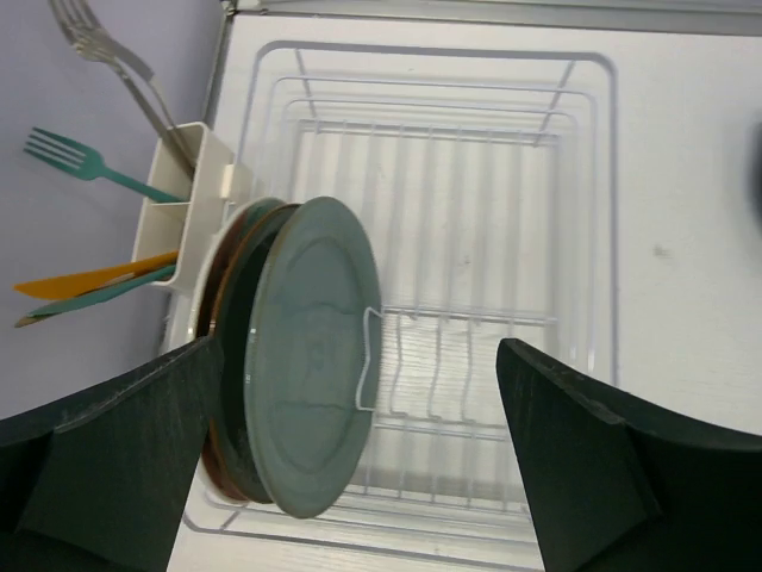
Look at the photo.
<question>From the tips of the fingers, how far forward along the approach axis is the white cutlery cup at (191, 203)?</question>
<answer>Approximately 18.0 centimeters</answer>
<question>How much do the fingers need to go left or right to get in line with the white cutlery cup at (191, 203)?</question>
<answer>Left: 12.9 centimeters</answer>
